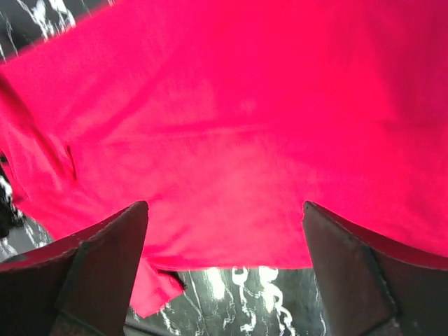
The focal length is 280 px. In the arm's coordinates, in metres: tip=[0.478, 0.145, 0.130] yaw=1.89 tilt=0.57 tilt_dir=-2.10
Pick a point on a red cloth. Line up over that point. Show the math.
Red cloth: at (227, 112)
Going straight down, the gripper lands at: (275, 141)
Gap right in the picture ≈ -0.044 m
Gap up in the picture ≈ 0.023 m
Picture right, in the arm's axes = (cos(yaw), sin(yaw)) = (cos(1.89), sin(1.89)) = (-0.314, 0.949)
Picture up, in the arm's axes = (-sin(yaw), cos(yaw)) = (-0.949, -0.314)
Move = gap right × picture right + gap up × picture up = -0.044 × (-0.314, 0.949) + 0.023 × (-0.949, -0.314) = (-0.008, -0.049) m
Target = tip + move = (0.478, 0.145) + (-0.008, -0.049) = (0.470, 0.096) m
Distance to move = √((-0.008)² + (-0.049)²) = 0.050 m
Already lined up (within 0.02 m)? 0.050 ≥ 0.02, so no
